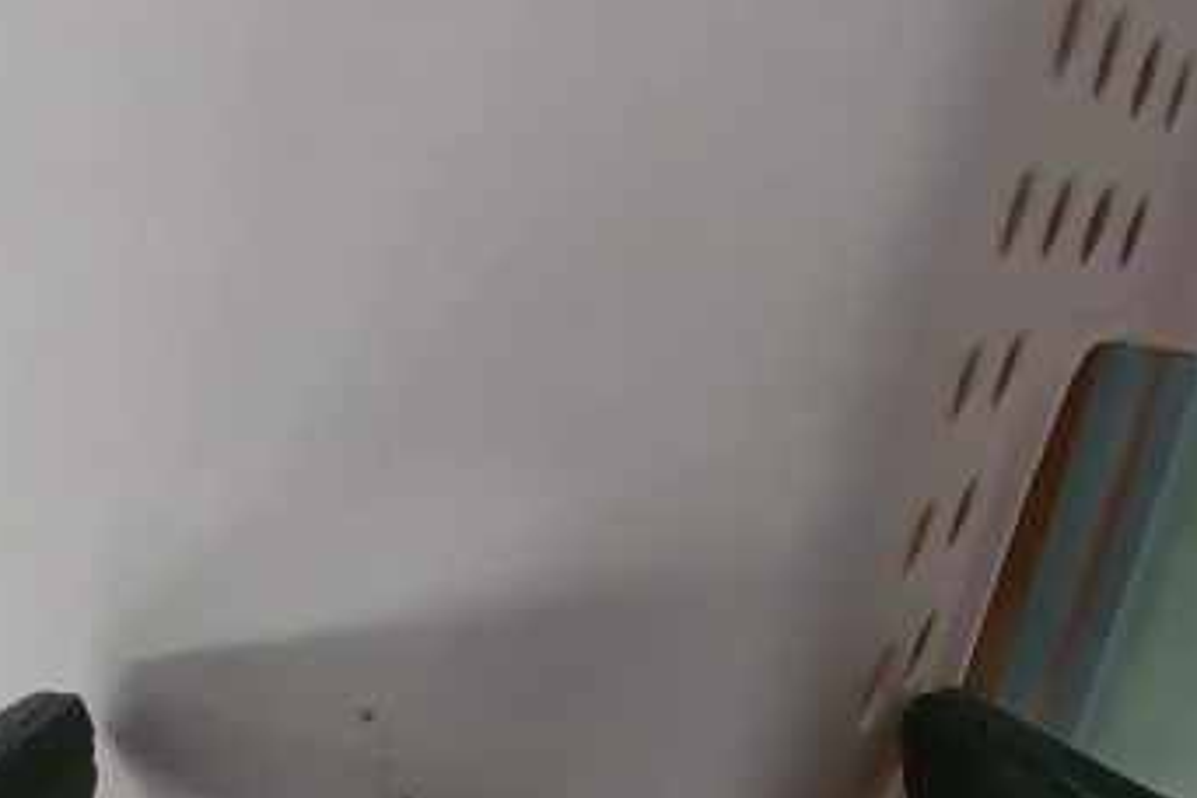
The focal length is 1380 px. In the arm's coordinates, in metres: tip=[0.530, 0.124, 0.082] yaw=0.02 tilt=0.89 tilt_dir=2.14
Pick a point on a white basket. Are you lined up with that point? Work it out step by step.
White basket: pixel (407, 257)
Spot straight below the gripper: (495, 717)
Error right in the picture ≈ 0.006 m (as if seen from straight overhead; perspective puts the point's pixel left of the landing spot)
Error up in the picture ≈ 0.048 m
Picture right, in the arm's axes = (cos(yaw), sin(yaw)) = (cos(0.02), sin(0.02)) = (1.000, 0.020)
Picture up, in the arm's axes = (-sin(yaw), cos(yaw)) = (-0.020, 1.000)
Move = error right · picture right + error up · picture up = 0.006 · (1.000, 0.020) + 0.048 · (-0.020, 1.000) = (0.005, 0.048) m
New position = tip + move = (0.530, 0.124) + (0.005, 0.048) = (0.535, 0.172) m
Length of the move = √(0.005² + 0.048²) = 0.048 m
Lined up (within 0.02 m)? 0.048 ≥ 0.02, so no
